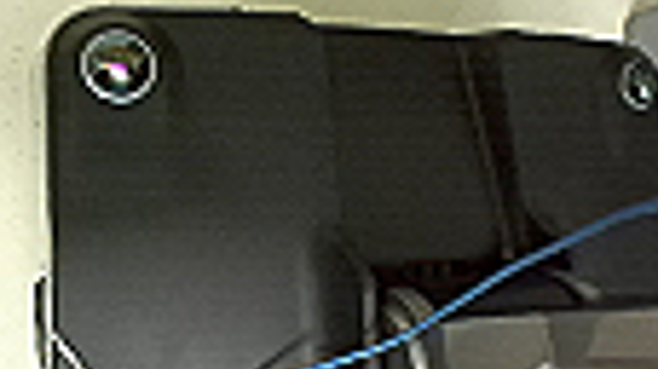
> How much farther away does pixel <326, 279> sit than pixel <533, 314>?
Roughly 8.8 cm
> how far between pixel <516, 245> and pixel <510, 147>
Roughly 9.6 cm
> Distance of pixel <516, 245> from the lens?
Roughly 51.7 cm
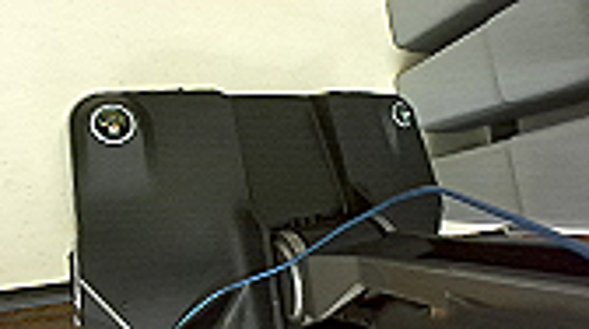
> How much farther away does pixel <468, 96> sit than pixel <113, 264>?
Roughly 43.3 cm
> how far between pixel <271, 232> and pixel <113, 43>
Roughly 58.6 cm
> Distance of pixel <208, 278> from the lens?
Roughly 42.7 cm
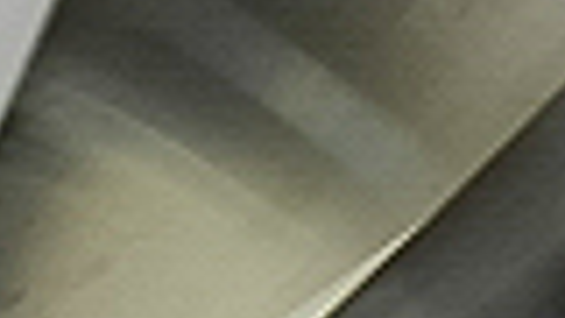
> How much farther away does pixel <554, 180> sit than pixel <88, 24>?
Roughly 7.4 cm
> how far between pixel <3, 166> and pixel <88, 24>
Roughly 4.7 cm
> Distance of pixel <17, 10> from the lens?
Roughly 10.7 cm
